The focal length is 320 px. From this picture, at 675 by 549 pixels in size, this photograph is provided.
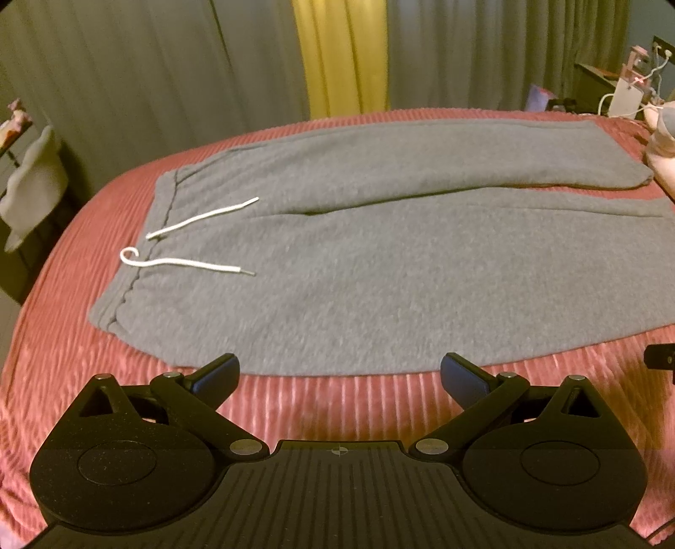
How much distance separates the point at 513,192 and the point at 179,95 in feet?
4.103

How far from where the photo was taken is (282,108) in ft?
3.686

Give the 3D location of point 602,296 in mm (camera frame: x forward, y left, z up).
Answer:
(258, -295, -21)

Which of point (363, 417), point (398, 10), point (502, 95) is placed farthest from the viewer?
point (502, 95)

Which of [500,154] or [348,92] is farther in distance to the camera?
[348,92]

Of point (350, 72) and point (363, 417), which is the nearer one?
point (363, 417)

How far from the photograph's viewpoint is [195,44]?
857 millimetres

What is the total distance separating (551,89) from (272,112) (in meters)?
1.334

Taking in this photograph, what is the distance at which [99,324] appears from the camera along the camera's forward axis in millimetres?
317

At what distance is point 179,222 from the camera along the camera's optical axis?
41.1 cm

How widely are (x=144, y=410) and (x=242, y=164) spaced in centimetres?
44.5

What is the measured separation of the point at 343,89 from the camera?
1.103 meters

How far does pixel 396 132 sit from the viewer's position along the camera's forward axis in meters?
0.458

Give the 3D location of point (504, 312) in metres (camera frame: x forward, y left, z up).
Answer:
(0.268, -0.158, -0.032)

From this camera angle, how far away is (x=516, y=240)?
0.319 metres

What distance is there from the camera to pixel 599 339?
9.09 inches

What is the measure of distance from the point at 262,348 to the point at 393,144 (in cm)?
34.0

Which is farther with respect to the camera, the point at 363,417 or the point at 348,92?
the point at 348,92

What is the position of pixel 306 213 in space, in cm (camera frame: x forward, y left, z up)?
(39.8, 4.0, 8.2)

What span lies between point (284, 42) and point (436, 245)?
106.9cm

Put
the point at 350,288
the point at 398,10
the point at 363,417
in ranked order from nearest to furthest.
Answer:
1. the point at 363,417
2. the point at 350,288
3. the point at 398,10

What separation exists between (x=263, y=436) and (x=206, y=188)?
1.212 ft

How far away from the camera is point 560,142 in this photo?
1.421 feet
